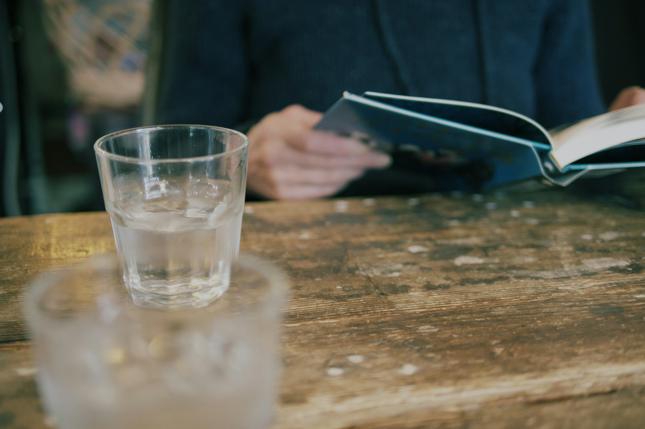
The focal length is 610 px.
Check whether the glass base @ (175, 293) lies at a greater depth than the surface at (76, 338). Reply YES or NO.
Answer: YES
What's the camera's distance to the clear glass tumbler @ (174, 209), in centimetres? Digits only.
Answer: 32.0
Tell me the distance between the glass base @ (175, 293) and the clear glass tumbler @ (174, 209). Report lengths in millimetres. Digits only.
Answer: 46
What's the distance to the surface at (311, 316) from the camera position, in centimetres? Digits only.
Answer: 30.4
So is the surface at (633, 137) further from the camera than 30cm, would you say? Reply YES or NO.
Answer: YES
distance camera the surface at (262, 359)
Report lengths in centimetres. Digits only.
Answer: 21.1
